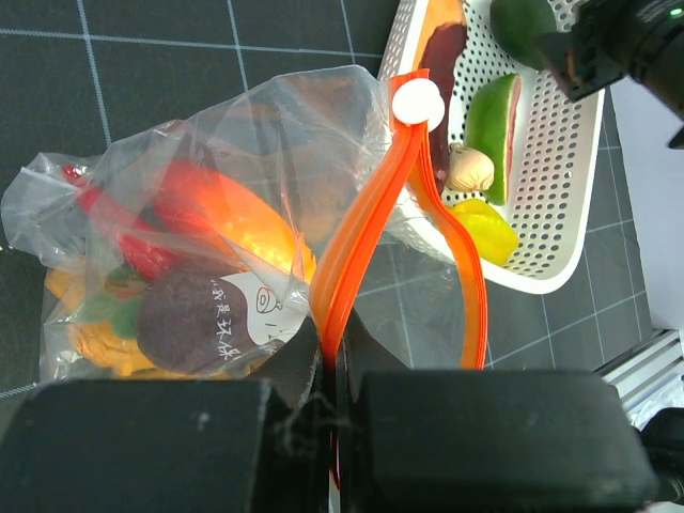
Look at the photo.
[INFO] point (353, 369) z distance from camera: 3.3 in.
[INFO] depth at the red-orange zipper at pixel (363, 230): 4.0 in.
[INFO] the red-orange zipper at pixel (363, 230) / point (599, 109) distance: 16.6 in.
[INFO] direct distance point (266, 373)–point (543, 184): 16.7 in.
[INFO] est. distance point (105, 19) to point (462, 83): 13.0 in.
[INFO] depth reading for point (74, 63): 10.6 in.
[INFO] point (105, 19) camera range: 11.1 in.
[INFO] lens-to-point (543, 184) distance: 17.0 in.
